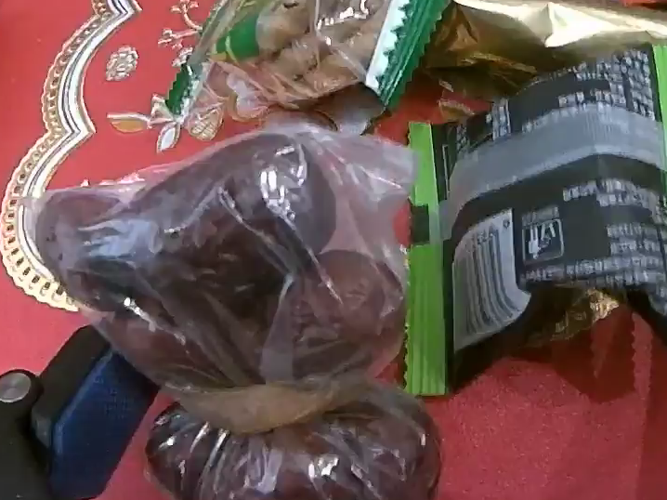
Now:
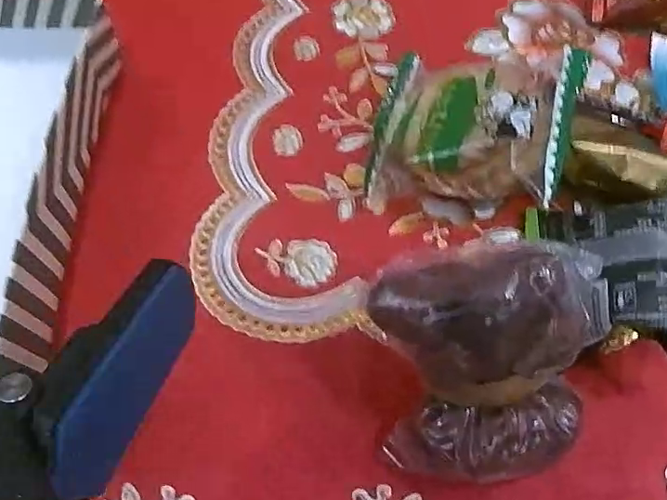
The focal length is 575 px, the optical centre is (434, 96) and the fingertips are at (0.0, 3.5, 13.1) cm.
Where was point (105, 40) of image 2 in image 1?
out of view
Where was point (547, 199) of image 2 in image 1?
[376, 72]
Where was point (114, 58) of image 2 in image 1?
out of view
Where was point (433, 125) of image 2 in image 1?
[250, 2]
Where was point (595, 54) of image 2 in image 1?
out of view
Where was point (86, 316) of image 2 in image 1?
out of view
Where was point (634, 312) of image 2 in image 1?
[561, 263]
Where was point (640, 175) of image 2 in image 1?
[576, 37]
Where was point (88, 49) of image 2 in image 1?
out of view
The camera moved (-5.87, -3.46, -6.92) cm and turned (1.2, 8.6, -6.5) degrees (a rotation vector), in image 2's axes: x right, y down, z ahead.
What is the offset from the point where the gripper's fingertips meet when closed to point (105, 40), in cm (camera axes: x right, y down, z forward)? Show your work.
Match in image 1: out of view, so can't triangulate
Depth by eye ~ 18.8 cm
Right of the camera ~ -12.2 cm
Down from the camera ~ -2.1 cm
From the fingertips = (right, down, depth) - fingertips = (-12.2, -2.1, 18.8) - (0.0, 3.5, 13.1) = (-12.2, -5.6, 5.7) cm
Between the fingers? no
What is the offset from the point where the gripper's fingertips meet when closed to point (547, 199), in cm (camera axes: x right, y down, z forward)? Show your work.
Match in image 1: (376, 72)
Lens distortion: small
With the camera's turn undone = (376, 72) rotated by (-1.2, -8.6, 6.5) degrees = (290, 72)
Disparity in x = 290 - 547 = -257 px
Pixels from centre = 290 - 434 = -144 px
Depth = (focal length * move right - pixels from centre * move ahead) / disparity = (575 * (-5.87) - (-144) * (-6.92)) / (-257) = (-3375.25 - 996.48) / (-257) = -4371.73 / (-257) = 17.0 cm
Right of the camera = (x - centre x) * depth / focal length = (547 - 434) * 17.0 / 575 = 3.3 cm
Down from the camera = (y - centre y) * depth / focal length = (199 - 96) * 17.0 / 575 = 3.0 cm
From the fingertips = (right, down, depth) - fingertips = (3.3, 3.0, 17.0) - (0.0, 3.5, 13.1) = (3.3, -0.5, 3.9) cm
Between the fingers? no
